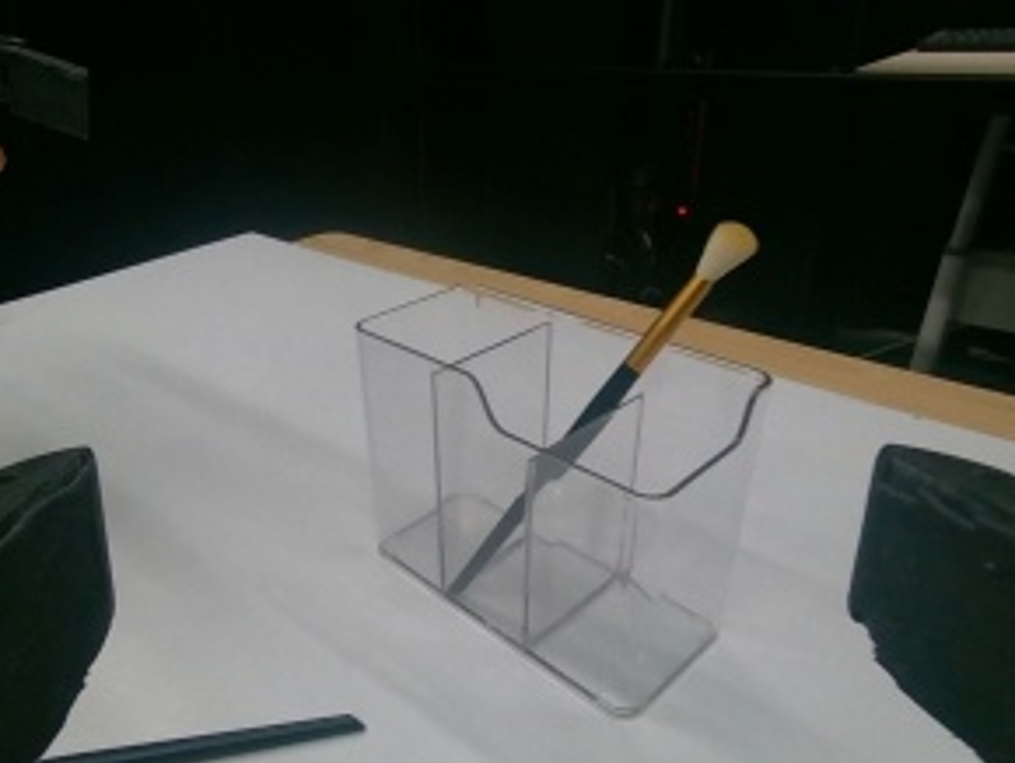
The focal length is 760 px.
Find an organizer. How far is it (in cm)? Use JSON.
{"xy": [596, 589], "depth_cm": 22.4}
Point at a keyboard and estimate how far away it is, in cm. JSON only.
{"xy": [978, 43], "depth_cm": 117.0}
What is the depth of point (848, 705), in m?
0.24
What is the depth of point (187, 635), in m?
0.28
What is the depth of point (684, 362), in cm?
24.1
